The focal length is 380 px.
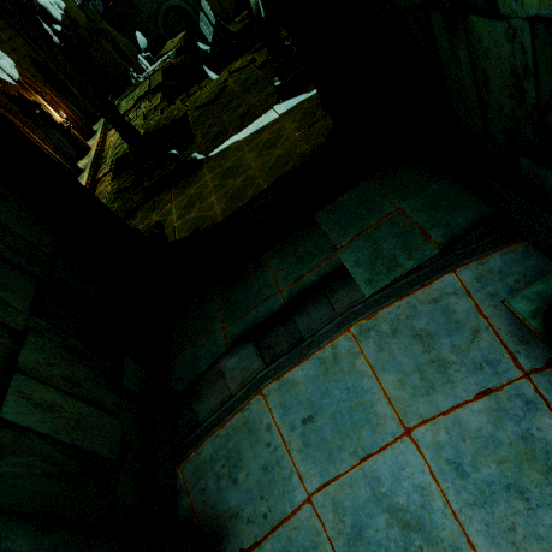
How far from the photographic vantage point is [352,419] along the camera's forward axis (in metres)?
3.02

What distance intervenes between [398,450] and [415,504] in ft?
1.13

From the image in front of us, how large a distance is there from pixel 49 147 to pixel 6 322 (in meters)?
18.2

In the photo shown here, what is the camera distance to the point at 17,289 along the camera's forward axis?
352 centimetres

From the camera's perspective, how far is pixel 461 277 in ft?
10.7

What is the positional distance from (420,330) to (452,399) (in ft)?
2.07

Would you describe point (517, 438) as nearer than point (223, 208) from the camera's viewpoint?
Yes

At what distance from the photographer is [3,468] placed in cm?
252

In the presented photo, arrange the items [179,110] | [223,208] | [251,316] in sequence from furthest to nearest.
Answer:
[179,110] > [223,208] > [251,316]

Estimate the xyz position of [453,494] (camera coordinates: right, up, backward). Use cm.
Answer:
(112, -137, -238)

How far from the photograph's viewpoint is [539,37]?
215 cm

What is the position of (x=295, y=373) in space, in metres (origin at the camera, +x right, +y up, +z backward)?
(0.19, -0.91, -3.58)

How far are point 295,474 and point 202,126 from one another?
45.2 ft

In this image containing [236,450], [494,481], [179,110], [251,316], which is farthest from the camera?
[179,110]

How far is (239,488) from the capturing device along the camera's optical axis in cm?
318

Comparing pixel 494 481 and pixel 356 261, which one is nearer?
pixel 494 481

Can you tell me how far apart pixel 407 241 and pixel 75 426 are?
3.41 m

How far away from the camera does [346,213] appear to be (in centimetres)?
449

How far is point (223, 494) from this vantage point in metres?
3.23

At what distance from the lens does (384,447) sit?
2764 mm

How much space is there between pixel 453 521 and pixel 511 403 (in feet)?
2.72

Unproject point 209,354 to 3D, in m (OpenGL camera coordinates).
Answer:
(-0.74, -0.89, -4.37)

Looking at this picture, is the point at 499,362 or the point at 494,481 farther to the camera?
the point at 499,362
